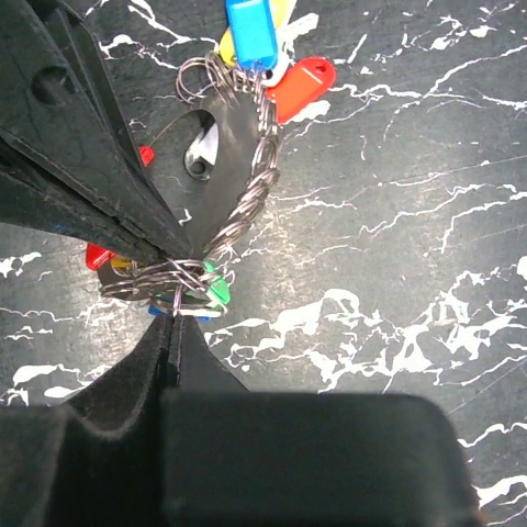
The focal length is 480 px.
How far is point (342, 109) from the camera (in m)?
0.26
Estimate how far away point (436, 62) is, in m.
0.25
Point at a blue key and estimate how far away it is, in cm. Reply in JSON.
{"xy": [260, 37], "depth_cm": 23.2}
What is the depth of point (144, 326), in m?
0.27
